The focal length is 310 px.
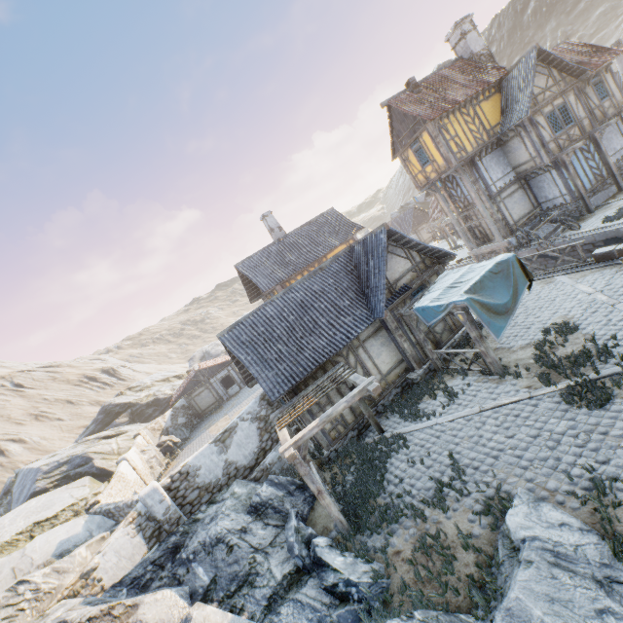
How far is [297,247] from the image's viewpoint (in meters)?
24.5

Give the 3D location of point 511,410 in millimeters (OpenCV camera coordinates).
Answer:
(5760, 2845, 8969)

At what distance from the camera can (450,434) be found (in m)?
9.55

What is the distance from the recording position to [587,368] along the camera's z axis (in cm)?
870

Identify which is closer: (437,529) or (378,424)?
(437,529)

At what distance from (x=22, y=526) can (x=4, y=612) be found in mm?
12346

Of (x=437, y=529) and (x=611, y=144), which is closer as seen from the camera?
(x=437, y=529)

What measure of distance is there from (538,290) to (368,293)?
794cm

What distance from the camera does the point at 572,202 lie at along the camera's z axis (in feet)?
63.3

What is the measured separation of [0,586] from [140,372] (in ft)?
217

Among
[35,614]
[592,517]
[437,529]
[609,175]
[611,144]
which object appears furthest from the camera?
[611,144]

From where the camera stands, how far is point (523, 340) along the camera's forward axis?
11609mm

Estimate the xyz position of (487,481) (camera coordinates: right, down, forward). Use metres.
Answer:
(4.22, 4.08, 7.48)

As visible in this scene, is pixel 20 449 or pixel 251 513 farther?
pixel 20 449

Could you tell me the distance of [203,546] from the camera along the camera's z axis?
8625 mm

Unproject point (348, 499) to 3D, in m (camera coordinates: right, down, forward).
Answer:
(1.13, 5.65, 9.35)

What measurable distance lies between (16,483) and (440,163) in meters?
40.7

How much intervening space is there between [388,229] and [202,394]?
27.0 meters

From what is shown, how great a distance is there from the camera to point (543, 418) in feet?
26.6

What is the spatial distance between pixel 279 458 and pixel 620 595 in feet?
35.7

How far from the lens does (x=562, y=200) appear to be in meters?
19.8

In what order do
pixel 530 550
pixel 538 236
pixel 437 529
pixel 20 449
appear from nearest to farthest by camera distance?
pixel 530 550 → pixel 437 529 → pixel 538 236 → pixel 20 449

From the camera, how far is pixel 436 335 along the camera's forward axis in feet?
45.7
